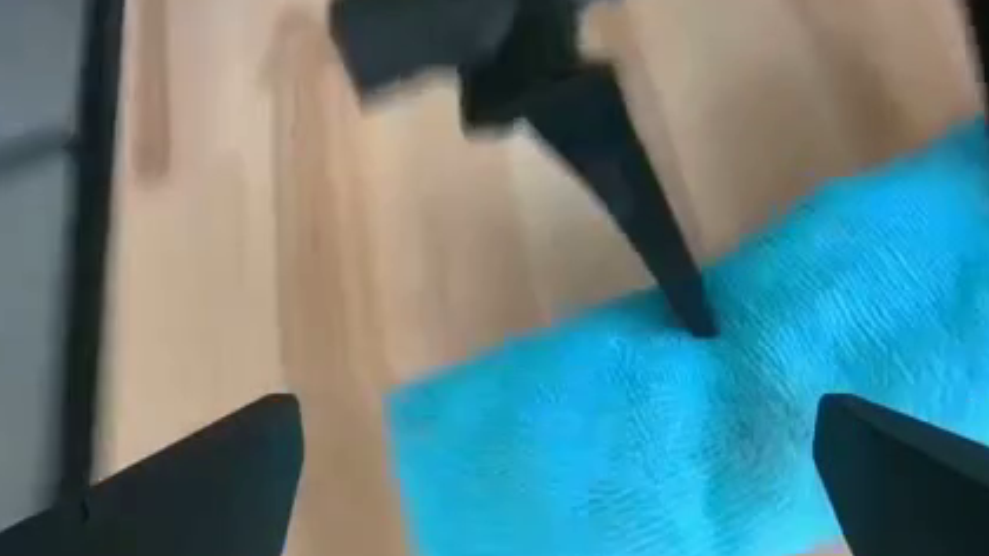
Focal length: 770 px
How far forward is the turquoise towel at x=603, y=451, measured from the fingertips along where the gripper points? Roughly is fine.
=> 51 mm
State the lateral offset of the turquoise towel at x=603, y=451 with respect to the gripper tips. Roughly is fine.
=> 9 mm right
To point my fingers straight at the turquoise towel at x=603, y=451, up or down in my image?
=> Down
